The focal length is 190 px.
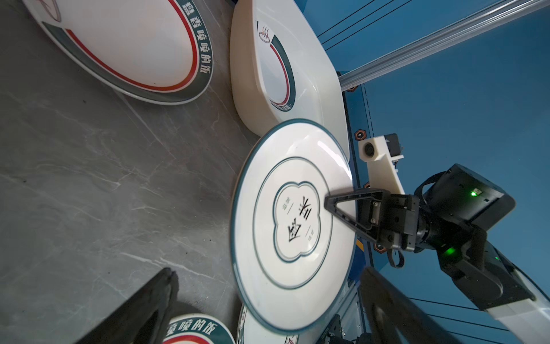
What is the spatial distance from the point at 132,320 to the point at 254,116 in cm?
30.3

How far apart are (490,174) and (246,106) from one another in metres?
0.72

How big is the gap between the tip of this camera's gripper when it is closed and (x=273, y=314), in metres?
0.10

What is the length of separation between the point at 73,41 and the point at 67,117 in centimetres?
6.9

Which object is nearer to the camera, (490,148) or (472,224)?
(472,224)

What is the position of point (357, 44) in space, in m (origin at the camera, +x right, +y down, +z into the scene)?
(0.291, -0.379, 0.624)

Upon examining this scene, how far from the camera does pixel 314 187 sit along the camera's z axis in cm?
23.0

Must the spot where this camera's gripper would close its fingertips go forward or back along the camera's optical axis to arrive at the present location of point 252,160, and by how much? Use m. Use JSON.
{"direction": "forward", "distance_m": 0.062}

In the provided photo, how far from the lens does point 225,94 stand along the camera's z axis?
35.1 cm

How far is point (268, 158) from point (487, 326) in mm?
817

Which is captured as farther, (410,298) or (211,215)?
(410,298)

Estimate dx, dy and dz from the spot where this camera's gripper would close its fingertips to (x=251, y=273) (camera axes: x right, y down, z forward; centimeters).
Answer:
(-1.2, 2.8, 6.1)

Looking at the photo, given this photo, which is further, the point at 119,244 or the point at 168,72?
the point at 168,72

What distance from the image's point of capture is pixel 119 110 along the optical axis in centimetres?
21.8

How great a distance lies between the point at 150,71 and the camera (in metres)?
0.25

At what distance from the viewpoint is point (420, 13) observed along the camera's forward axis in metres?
0.54

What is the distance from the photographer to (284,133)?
185 mm

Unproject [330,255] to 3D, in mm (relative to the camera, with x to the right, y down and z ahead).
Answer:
(79, 102, 241)

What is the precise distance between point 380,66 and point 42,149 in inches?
34.64

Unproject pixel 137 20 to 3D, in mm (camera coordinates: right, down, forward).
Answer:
(-168, -178, 247)

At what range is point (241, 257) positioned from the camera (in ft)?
0.47

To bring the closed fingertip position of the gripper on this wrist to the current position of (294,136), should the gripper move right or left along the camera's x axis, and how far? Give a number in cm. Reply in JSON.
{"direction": "right", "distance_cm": 2.8}

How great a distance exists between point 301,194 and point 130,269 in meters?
0.20

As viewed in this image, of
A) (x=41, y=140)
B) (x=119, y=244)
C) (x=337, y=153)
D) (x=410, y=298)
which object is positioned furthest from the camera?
(x=410, y=298)

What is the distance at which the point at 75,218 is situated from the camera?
6.91 inches

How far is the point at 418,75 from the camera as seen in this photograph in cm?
65.9

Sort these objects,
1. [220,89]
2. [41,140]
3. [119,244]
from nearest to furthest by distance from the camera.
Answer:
[41,140], [119,244], [220,89]
